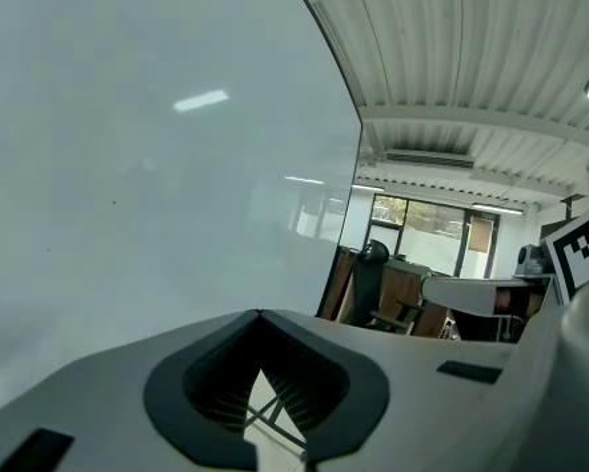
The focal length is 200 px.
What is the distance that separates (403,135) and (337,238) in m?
3.09

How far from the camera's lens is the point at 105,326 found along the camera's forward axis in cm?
16.8

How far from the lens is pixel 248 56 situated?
0.23 meters

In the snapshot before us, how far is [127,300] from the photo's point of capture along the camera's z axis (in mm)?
188

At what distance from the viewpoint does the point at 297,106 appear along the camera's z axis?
1.269 ft

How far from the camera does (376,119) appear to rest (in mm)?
2431

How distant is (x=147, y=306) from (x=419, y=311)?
230.4 centimetres

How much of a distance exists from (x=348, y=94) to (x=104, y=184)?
0.81 metres

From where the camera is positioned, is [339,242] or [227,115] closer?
[227,115]

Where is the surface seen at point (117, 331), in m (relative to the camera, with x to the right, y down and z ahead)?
(-0.207, 0.125, 0.183)

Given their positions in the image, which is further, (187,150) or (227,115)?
(227,115)

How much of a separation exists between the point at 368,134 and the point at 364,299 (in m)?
2.89

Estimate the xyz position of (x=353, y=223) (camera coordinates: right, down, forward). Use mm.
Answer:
(1602, -323, 5427)

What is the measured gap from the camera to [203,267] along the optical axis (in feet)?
0.92

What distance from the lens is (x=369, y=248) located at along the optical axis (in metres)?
1.53

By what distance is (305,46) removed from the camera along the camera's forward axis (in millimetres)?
354

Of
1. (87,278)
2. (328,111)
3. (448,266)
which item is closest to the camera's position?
(87,278)

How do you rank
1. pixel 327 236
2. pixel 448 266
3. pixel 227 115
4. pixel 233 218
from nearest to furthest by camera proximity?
pixel 227 115 → pixel 233 218 → pixel 327 236 → pixel 448 266

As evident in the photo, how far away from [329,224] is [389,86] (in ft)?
7.59

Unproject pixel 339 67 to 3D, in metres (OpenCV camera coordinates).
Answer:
(0.168, -0.549, 0.534)

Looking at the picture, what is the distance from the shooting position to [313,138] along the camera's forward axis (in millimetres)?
482

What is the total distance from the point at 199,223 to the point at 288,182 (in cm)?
23.1

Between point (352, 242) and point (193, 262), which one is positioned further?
point (352, 242)
